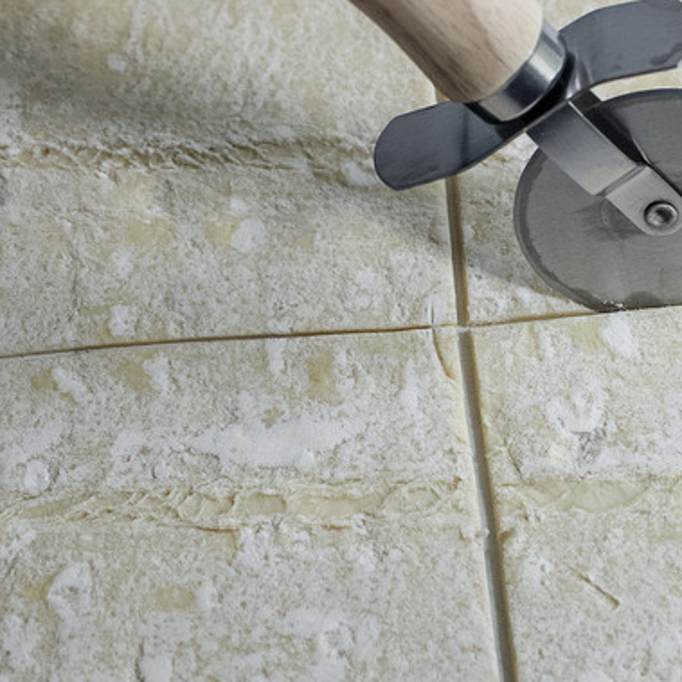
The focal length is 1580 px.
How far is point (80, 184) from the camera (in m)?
0.416
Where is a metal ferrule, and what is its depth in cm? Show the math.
Pixel: (526, 81)
Endpoints: (490, 121), (562, 42)
Size in pixels = √((562 - 490)² + (121 - 42)²) = 107 px
Actual size ≈ 2.2 cm
Distance = focal length · actual size / size in pixels = 1580 · 2.2 / 107 = 32.5 cm
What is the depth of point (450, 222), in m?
0.412
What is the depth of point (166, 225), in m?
0.411
